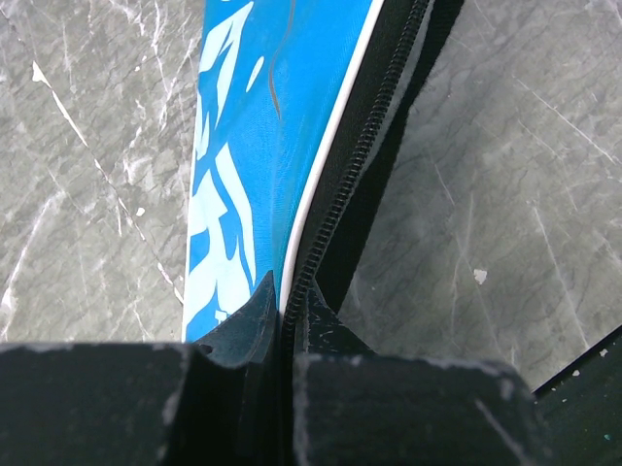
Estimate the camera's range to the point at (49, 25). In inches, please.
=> around 12.9 inches
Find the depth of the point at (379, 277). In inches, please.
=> around 10.0 inches
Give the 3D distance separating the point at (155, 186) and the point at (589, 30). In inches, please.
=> around 13.1 inches
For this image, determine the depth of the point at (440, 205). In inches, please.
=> around 10.1 inches
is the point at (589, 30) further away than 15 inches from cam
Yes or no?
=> no
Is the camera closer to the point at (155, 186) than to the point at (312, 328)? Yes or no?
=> no
